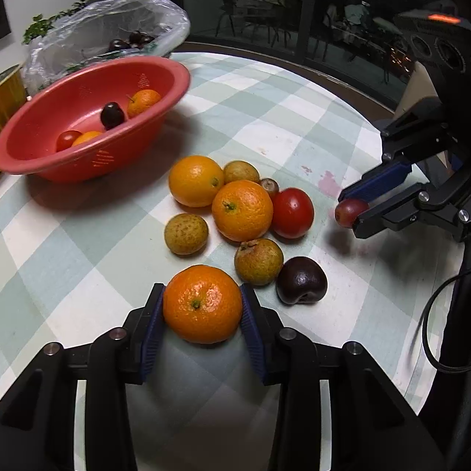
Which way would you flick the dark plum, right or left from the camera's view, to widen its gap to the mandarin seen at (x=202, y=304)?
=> Right.
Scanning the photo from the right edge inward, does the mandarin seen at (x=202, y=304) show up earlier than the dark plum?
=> No.
